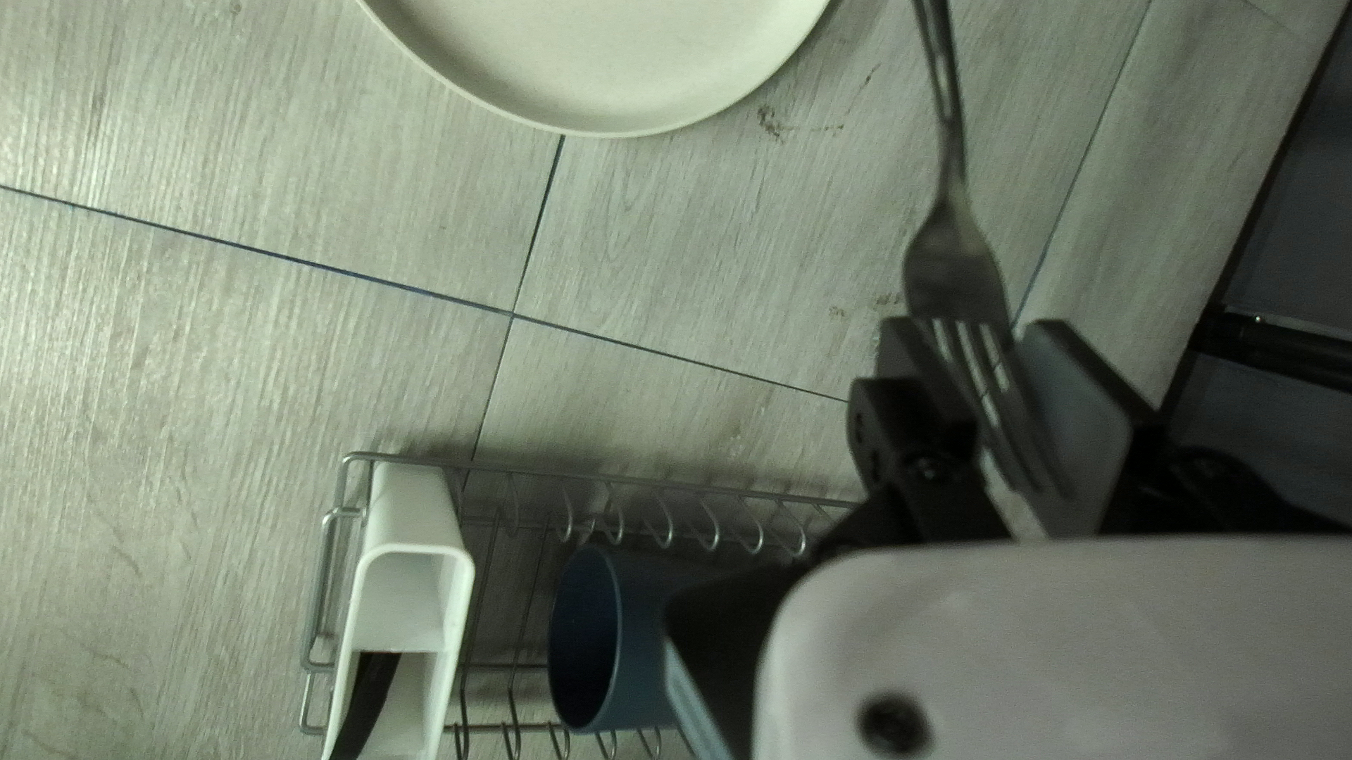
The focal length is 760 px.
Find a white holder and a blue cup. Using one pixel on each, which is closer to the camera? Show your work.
White holder: at (424, 629), depth ≈ 32.8 cm
Blue cup: at (617, 584), depth ≈ 36.4 cm
Compare the depths: 32.8 < 36.4
Answer: white holder
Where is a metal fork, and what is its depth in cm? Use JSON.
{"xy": [950, 270], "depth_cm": 16.7}
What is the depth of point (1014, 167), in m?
0.448
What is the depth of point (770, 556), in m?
0.472
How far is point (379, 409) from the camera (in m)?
0.373
